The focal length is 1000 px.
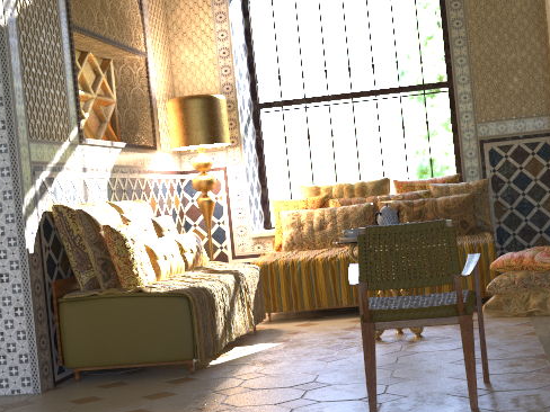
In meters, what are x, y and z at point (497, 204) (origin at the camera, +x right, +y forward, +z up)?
(2.81, 12.56, 0.02)

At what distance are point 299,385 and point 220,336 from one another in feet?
5.48

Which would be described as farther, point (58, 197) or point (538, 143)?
point (538, 143)

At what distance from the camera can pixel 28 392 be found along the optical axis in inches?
332

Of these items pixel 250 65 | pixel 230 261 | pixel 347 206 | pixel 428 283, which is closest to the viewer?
pixel 428 283

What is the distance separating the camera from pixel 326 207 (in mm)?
12585

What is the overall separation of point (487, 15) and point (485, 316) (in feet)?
13.6

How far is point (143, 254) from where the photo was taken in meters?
9.10

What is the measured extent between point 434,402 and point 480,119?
6.63 metres

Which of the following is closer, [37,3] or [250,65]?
[37,3]

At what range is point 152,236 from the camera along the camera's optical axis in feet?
32.8

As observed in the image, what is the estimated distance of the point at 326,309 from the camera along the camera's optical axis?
41.5 ft

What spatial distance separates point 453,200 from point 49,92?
512 cm

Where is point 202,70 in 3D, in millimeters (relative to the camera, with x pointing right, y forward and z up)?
(-964, 13241, 1803)

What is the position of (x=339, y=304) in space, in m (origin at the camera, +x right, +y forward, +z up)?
(0.76, 11.63, -1.15)

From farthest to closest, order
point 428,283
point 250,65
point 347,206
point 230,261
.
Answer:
point 250,65 > point 230,261 > point 347,206 > point 428,283

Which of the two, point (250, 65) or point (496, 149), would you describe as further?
point (250, 65)

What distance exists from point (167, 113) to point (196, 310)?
4.90 m

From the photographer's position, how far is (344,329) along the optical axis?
34.7 feet

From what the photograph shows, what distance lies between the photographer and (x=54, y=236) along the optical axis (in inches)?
357

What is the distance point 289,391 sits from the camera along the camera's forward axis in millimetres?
7474

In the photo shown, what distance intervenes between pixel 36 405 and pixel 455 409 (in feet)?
11.2

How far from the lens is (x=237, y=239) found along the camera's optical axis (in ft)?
43.3
